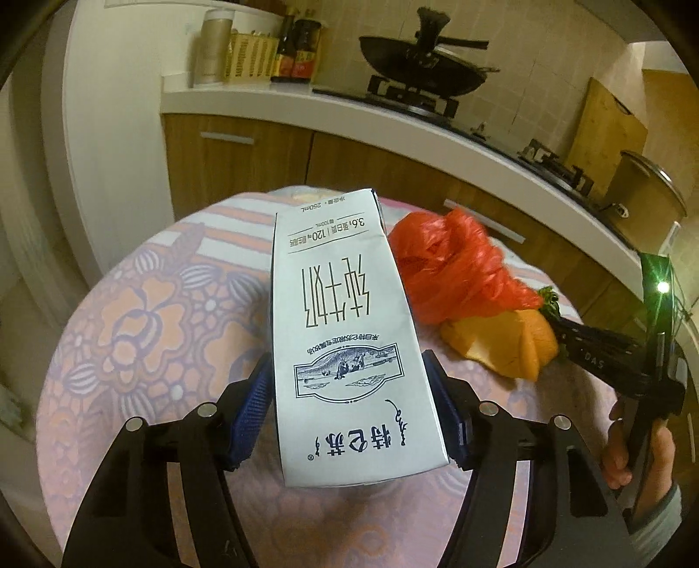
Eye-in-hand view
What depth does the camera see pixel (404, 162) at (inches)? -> 14 in.
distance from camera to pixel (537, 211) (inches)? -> 12 in.
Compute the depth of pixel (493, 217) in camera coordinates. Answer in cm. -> 36 cm.
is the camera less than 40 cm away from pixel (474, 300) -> Yes.
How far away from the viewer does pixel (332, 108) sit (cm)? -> 33 cm.
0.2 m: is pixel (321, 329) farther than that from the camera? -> No.
